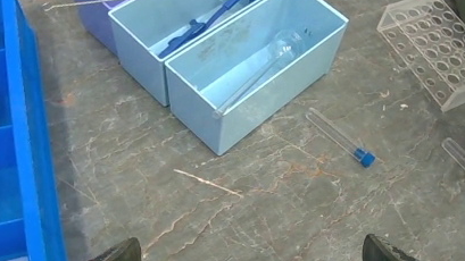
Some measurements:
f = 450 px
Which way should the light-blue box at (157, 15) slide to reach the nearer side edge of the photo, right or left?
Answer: left
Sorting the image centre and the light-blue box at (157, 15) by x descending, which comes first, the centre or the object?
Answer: the centre
